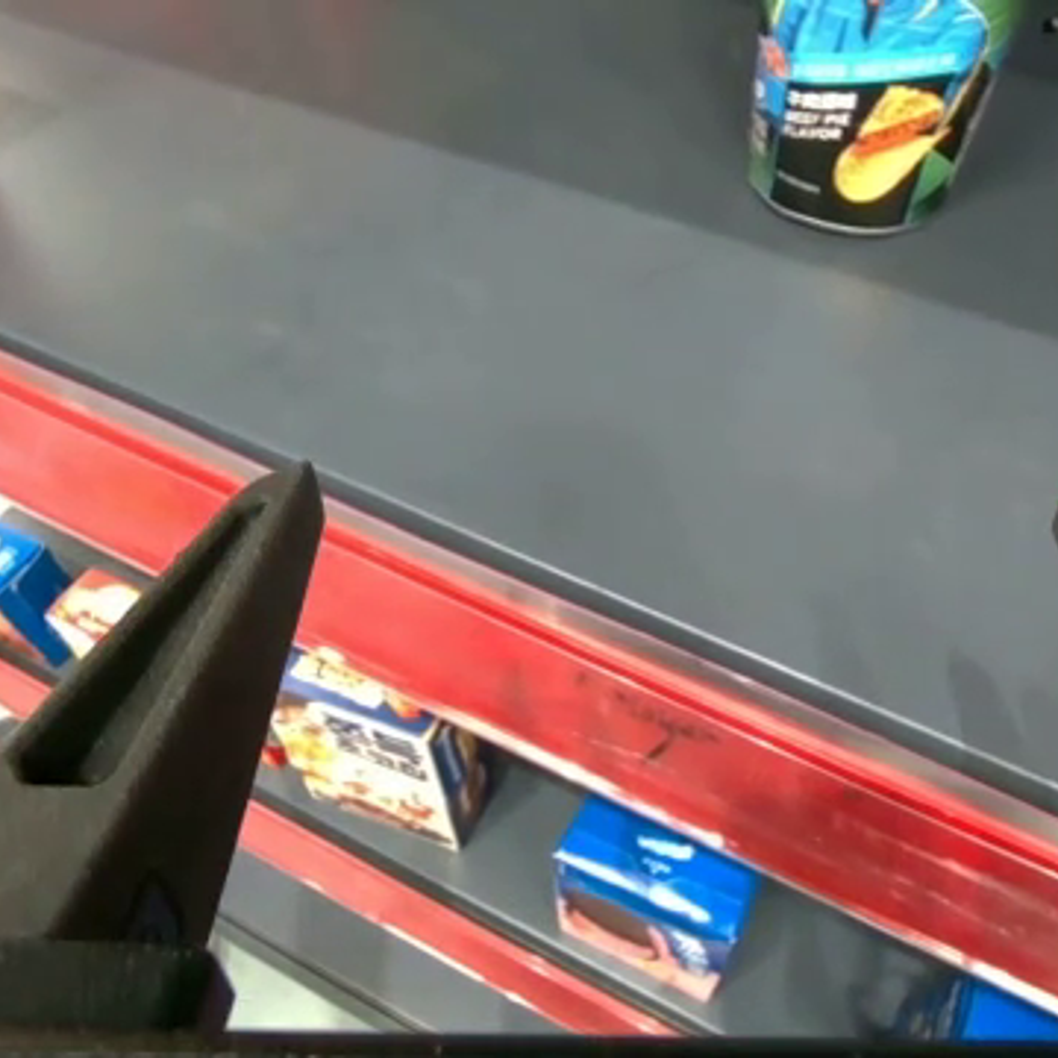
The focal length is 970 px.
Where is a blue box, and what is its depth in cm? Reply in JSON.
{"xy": [653, 894], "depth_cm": 43.0}
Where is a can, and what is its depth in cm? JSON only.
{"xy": [877, 69], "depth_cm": 28.2}
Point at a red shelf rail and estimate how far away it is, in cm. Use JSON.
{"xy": [962, 868], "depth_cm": 23.2}
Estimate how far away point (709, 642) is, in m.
0.238
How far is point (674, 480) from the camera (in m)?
0.266
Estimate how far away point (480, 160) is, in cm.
34.8
